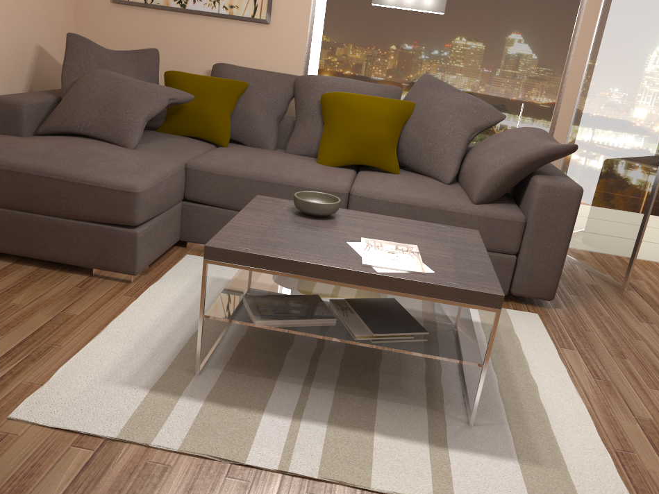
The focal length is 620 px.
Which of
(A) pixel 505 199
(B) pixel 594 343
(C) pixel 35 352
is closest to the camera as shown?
(C) pixel 35 352

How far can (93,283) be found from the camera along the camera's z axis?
125 inches

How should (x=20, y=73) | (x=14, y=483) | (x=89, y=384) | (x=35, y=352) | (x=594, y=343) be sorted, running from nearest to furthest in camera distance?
(x=14, y=483) < (x=89, y=384) < (x=35, y=352) < (x=594, y=343) < (x=20, y=73)

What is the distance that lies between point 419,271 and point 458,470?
2.32ft

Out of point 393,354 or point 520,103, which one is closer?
point 393,354

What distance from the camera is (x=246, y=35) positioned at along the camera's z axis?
15.7ft

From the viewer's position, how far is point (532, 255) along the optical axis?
3.57 meters

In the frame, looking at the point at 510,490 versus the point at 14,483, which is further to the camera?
the point at 510,490

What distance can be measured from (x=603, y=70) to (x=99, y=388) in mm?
3967

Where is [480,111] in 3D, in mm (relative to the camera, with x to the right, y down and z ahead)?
(967, -867, 3948)

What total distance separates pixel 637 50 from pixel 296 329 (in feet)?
10.7

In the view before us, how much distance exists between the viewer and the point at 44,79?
15.2 feet

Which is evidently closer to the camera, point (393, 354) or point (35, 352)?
point (35, 352)

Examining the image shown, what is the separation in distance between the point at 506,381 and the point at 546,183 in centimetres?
125

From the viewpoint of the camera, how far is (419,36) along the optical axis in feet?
15.4

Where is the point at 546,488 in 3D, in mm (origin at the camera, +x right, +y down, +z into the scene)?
(731, 814, 2085)

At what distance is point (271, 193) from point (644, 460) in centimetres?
229

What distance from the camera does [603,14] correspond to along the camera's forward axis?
4442 mm

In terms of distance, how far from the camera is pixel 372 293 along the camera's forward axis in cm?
283

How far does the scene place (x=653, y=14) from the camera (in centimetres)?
403

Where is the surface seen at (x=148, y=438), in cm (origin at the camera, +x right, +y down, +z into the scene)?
(-61, 64, 205)

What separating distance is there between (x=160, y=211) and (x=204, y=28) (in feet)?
6.88

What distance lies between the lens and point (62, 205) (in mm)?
3119
